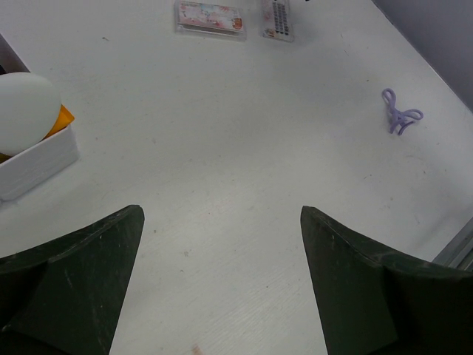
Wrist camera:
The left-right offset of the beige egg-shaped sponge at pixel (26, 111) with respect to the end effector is 17 cm left.
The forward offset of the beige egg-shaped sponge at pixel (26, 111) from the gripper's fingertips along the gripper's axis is 12 cm.
